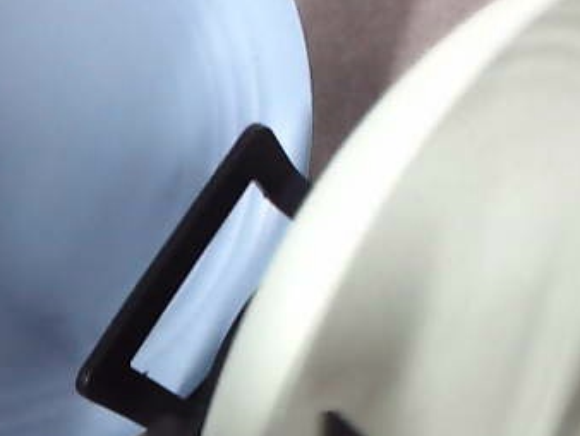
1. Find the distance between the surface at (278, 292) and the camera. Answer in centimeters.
About 9.3 centimeters
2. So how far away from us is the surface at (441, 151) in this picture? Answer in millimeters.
About 135 millimeters
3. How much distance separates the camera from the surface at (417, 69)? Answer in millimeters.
About 101 millimeters
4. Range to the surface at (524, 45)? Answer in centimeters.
About 12.9 centimeters
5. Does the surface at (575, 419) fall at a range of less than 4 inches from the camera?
No
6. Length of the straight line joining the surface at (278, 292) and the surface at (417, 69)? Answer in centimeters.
About 3.4 centimeters
